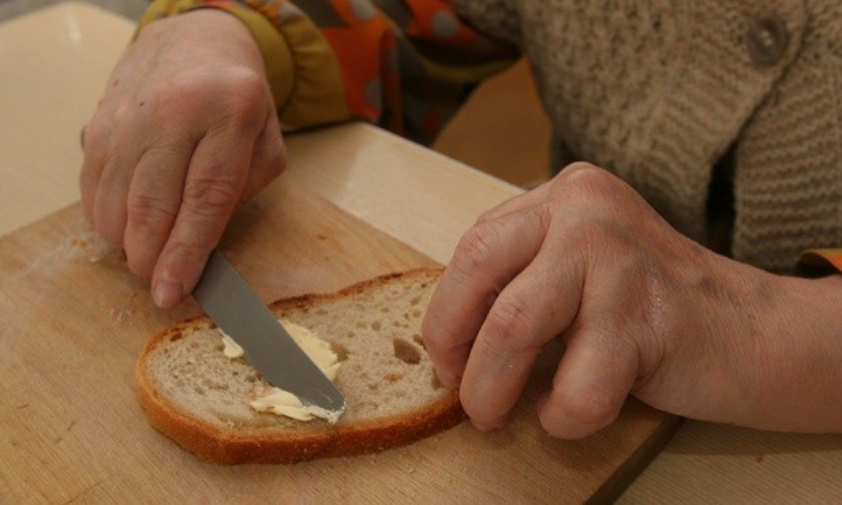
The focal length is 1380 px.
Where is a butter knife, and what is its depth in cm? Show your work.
Position in the image: (264, 337)
Endpoints: (204, 272), (337, 418)
Size in pixels = sqrt((337 - 204)**2 + (418 - 272)**2) = 197 px
Real size ~ 8.3 cm
Depth = focal length * real size / size in pixels = 1380 * 8.3 / 197 = 58.1 cm
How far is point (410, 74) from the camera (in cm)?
77.5
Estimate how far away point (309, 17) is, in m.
0.726
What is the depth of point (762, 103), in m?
0.622
